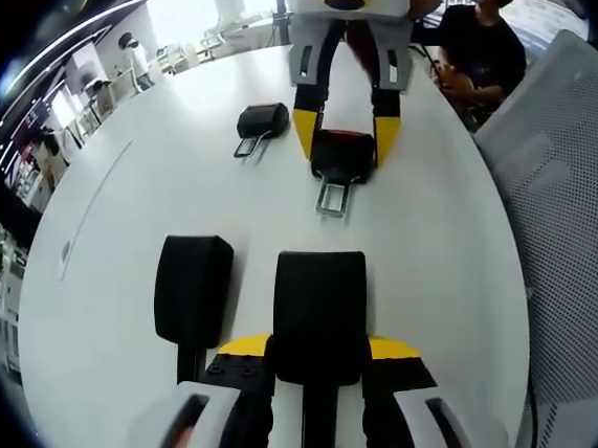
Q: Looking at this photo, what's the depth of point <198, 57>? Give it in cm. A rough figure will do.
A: 258 centimeters
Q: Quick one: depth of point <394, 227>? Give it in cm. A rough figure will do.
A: 16 centimeters
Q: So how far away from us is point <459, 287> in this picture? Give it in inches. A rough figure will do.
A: 5 inches
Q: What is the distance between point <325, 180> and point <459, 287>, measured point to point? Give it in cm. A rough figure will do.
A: 13 centimeters
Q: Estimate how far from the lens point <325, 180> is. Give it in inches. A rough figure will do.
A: 7 inches
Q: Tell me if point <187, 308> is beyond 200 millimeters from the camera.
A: no
